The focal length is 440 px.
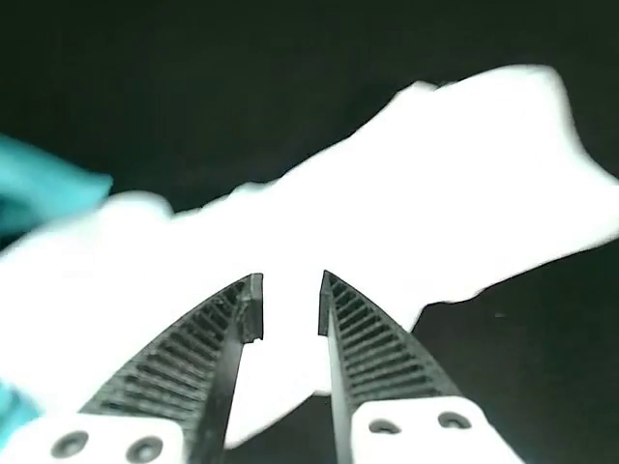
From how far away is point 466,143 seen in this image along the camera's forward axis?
23.1 cm

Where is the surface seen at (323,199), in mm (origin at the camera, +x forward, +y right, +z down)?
(239, 7, -18)

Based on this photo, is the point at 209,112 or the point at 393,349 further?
the point at 209,112

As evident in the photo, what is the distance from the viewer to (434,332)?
23.2cm

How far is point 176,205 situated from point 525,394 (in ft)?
0.694

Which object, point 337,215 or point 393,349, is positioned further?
point 337,215

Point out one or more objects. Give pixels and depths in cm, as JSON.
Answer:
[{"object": "white shirt", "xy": [415, 192], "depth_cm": 23.5}]

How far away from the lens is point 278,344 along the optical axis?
238 mm

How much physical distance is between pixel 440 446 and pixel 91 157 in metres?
0.243

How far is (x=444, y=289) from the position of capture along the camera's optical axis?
233 millimetres

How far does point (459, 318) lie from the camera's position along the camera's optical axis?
9.07 inches

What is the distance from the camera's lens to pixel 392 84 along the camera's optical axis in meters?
0.235

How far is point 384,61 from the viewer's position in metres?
0.235

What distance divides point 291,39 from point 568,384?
0.232 metres

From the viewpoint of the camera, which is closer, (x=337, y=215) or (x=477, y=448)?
(x=477, y=448)

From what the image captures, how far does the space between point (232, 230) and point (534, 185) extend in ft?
0.530

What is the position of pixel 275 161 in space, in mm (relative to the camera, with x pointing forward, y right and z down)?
(241, -19, -39)

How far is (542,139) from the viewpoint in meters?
0.226
